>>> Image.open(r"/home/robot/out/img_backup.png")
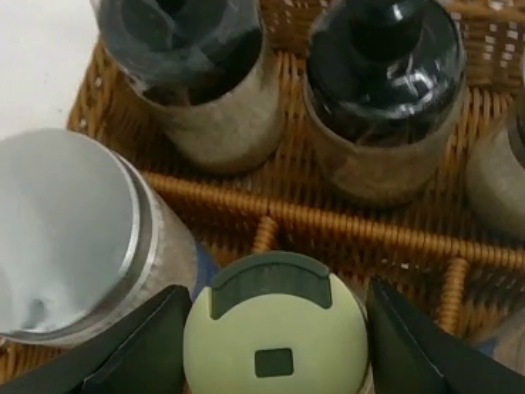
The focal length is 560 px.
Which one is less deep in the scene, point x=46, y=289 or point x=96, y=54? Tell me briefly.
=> Closer: point x=46, y=289
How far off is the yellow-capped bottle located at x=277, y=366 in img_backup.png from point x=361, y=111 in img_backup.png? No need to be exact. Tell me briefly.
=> roughly 101 mm
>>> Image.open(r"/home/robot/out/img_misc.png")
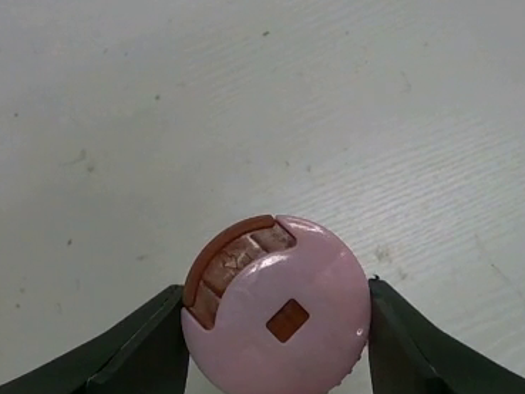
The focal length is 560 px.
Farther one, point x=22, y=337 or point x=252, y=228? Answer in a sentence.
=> My answer is point x=22, y=337.
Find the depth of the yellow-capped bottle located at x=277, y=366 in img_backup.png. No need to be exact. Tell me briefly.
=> Maybe 127 mm.
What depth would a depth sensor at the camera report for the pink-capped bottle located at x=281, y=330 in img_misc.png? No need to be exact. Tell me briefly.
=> About 128 mm.
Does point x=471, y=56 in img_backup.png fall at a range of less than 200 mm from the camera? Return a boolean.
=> False
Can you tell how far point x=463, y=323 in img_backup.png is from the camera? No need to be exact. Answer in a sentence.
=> That's 265 mm.
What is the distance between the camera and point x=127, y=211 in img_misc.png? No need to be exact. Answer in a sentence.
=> It's about 260 mm away.
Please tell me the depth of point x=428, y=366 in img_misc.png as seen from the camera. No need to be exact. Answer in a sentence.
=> The camera is 85 mm from point x=428, y=366 in img_misc.png.
